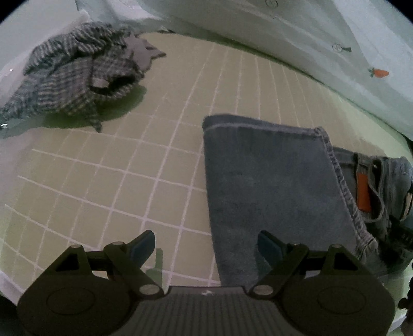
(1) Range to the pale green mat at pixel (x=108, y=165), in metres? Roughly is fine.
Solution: ~0.20 metres
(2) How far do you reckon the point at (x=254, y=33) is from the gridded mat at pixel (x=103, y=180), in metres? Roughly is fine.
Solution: ~0.45 metres
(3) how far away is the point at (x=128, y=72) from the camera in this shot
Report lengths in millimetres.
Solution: ~229 millimetres
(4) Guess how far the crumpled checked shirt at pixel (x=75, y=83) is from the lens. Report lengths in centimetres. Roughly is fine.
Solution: ~19 centimetres
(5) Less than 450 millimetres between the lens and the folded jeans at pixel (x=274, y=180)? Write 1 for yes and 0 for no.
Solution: 1
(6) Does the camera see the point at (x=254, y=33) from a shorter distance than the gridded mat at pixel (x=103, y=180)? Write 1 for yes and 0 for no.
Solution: 0
